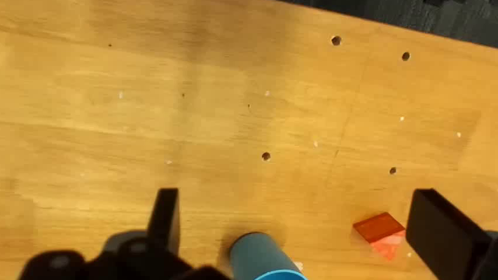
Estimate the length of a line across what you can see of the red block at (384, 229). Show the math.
Real size: about 4.4 cm
Opposite edges: (370, 244), (395, 219)
Size in the image = sqrt((395 - 370)^2 + (244 - 219)^2) = 35 px
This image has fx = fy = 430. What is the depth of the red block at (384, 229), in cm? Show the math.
Depth = focal length * real size / size in the image = 430 * 4.4 / 35 = 54.1 cm
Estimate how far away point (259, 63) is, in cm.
41.0
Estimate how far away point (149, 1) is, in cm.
36.9
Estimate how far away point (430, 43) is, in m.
0.439
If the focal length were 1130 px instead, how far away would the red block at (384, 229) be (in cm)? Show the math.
Depth = focal length * real size / size in the image = 1130 * 4.4 / 35 = 142.1 cm
